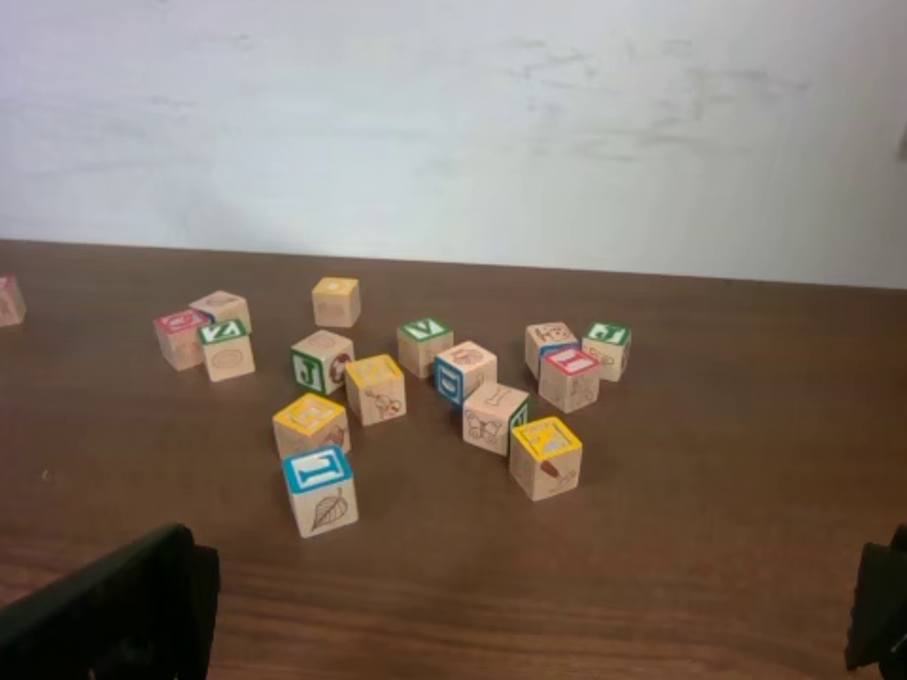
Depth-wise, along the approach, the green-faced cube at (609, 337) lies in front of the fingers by 33.0 cm.
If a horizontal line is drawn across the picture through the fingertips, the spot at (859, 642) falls below it.
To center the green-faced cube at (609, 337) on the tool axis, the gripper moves 7.3 cm right and 11.1 cm down.
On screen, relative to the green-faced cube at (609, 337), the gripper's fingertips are lower.
